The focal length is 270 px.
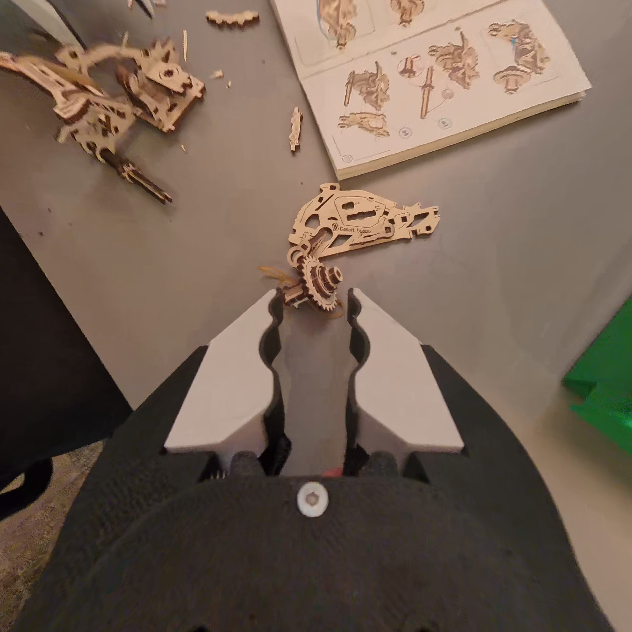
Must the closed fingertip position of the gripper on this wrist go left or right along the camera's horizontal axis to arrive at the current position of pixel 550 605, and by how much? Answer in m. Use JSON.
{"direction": "right", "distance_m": 0.033}

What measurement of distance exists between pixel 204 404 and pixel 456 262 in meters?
0.161

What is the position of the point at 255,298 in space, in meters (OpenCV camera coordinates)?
(-0.040, -0.011, 0.175)

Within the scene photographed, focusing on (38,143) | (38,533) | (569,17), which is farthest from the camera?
(38,533)

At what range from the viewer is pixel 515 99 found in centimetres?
16.5

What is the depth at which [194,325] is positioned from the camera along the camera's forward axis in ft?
0.578

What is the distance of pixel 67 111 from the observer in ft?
0.417

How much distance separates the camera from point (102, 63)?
0.676 feet

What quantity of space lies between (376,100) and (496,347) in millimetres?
174

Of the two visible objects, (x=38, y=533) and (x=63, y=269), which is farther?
(x=38, y=533)

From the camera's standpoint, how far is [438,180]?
17.3cm

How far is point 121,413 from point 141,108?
0.259 metres

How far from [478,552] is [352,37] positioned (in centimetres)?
27.1

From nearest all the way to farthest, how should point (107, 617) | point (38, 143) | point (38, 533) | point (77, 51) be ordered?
1. point (107, 617)
2. point (77, 51)
3. point (38, 143)
4. point (38, 533)

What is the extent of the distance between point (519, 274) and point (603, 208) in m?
0.064

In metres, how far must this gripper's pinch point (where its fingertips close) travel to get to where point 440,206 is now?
0.099

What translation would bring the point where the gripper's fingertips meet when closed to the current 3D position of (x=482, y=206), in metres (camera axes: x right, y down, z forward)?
(0.105, -0.055, 0.016)

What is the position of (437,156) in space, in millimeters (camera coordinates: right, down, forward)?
(80, -105, 175)

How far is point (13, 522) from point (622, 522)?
1.539 meters

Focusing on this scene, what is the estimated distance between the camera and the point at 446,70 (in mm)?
173

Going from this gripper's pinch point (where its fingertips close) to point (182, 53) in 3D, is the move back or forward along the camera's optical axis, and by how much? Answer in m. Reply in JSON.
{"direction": "forward", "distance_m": 0.051}

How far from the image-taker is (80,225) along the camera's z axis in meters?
0.193

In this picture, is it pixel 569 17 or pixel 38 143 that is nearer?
pixel 569 17

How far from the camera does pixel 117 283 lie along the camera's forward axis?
0.184m

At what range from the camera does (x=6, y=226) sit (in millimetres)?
200

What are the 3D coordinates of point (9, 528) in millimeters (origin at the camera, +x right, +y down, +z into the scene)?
(-1040, 722, 900)

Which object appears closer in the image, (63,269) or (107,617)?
(107,617)
